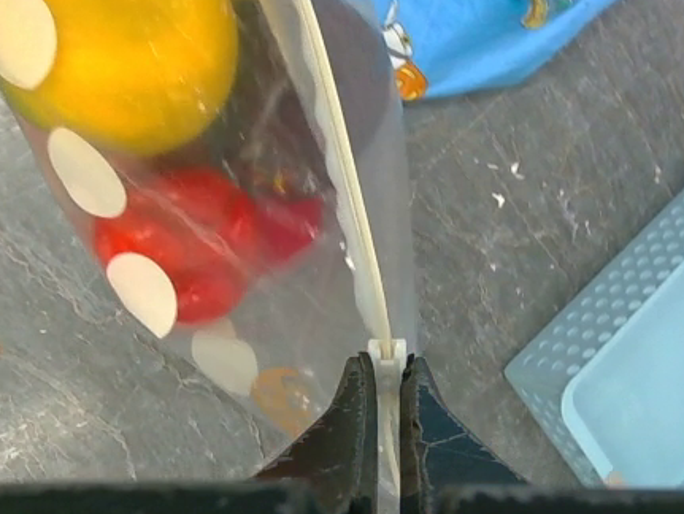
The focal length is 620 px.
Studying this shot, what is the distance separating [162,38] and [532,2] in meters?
0.295

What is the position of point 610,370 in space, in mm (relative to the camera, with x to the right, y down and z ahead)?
(202, 85, 444)

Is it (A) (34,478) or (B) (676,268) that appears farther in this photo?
(B) (676,268)

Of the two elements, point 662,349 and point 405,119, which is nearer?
point 405,119

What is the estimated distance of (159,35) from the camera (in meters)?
0.189

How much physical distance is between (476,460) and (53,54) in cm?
16.8

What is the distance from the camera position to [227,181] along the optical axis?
20.0 centimetres

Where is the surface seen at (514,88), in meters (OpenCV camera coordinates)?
(0.119, -0.115, 0.421)

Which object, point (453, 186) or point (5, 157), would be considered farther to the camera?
point (453, 186)

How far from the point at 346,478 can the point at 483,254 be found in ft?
1.156

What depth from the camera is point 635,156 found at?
45.2 cm

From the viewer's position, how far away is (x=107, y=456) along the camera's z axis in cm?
34.9

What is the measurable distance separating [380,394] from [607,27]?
0.419 m

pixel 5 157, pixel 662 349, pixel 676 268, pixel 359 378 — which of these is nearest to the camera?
pixel 359 378

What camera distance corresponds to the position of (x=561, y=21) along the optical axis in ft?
1.208

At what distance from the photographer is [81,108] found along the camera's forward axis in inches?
7.55

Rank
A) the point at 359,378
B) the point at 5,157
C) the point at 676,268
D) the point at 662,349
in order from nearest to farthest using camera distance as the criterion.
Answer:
the point at 359,378
the point at 5,157
the point at 676,268
the point at 662,349

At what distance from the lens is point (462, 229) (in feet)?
1.348

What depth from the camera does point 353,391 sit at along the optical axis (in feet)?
0.383

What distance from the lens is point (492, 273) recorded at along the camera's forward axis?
418 mm

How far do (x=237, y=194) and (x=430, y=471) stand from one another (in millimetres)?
137

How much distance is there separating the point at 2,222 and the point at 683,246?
399 mm

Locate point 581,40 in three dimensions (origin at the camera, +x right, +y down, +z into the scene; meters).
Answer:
(0.171, -0.155, 0.436)
